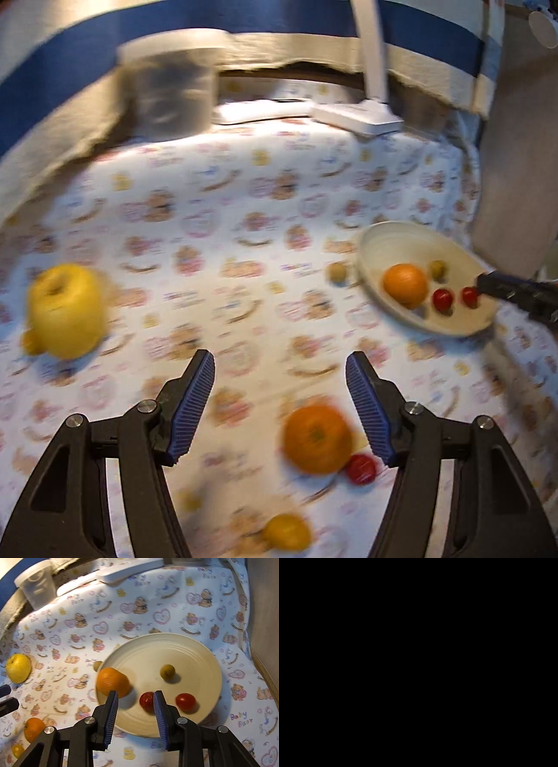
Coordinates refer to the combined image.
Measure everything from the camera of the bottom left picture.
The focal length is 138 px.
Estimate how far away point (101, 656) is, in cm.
30.4
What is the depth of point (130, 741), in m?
0.160
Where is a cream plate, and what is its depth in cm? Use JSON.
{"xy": [181, 646], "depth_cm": 24.4}
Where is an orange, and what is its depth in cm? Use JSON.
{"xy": [112, 682], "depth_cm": 18.1}
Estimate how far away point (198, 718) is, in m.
0.141
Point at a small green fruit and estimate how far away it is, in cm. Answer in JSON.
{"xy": [167, 672], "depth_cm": 20.6}
